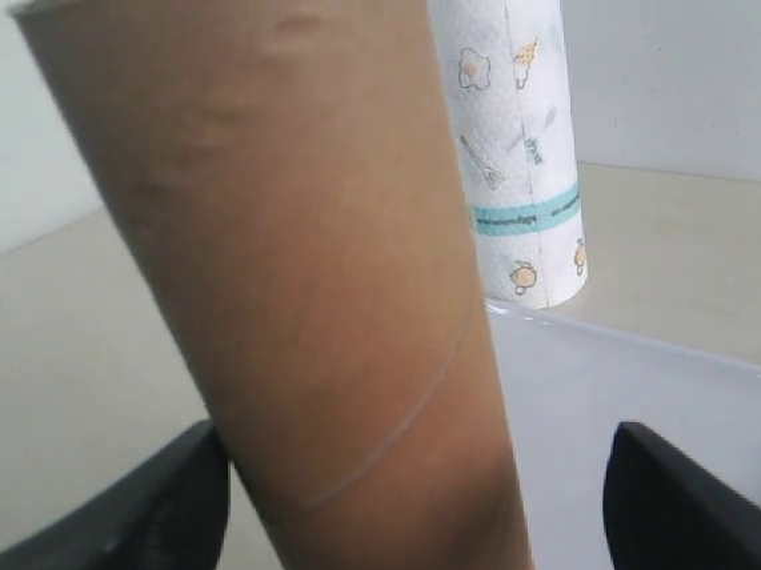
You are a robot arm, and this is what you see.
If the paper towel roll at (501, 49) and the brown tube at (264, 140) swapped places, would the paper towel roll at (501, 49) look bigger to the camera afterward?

Yes.

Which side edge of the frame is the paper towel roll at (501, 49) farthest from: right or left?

Left.

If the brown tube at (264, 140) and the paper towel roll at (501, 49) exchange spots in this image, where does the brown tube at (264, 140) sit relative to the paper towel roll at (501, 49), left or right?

Right.

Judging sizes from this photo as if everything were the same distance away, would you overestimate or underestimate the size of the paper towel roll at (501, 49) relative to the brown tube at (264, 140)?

Underestimate.

